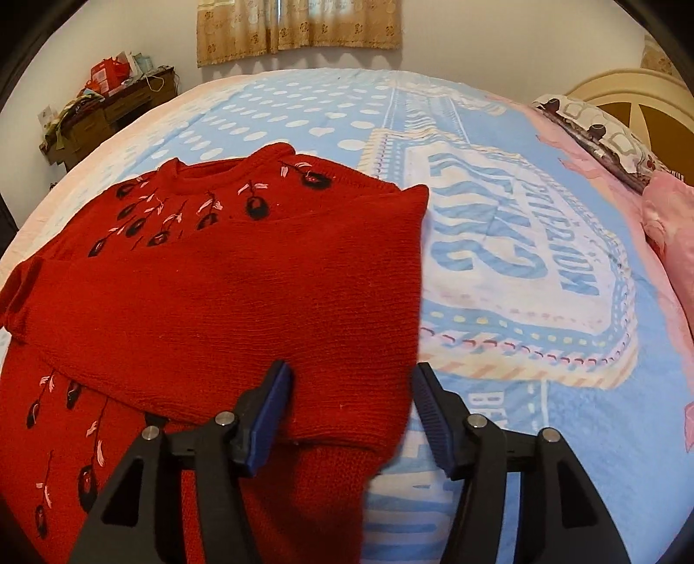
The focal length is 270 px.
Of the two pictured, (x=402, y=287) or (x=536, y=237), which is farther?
(x=536, y=237)

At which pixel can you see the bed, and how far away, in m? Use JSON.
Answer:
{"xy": [499, 217], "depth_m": 0.199}

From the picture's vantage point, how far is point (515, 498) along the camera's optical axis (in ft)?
0.262

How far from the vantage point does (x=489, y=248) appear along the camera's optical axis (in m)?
0.176

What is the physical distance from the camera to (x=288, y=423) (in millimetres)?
96

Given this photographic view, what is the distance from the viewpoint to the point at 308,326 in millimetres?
120

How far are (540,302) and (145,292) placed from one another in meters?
0.261

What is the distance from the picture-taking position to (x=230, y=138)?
281 millimetres

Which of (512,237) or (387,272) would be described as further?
(512,237)

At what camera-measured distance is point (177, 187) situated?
213mm

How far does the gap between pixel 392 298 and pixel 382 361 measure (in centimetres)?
3.1

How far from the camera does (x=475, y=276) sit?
0.161 m

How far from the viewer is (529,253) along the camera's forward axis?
0.576 ft

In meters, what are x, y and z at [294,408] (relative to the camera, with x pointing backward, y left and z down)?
(-0.101, 0.022, 0.044)

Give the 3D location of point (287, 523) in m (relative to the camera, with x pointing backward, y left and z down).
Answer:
(-0.077, 0.025, 0.089)

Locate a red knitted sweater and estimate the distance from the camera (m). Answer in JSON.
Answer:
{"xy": [208, 282], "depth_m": 0.136}

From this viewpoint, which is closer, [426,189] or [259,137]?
[426,189]

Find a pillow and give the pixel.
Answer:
[607, 139]

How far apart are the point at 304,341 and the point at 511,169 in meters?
0.319

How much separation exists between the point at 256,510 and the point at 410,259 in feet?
0.468
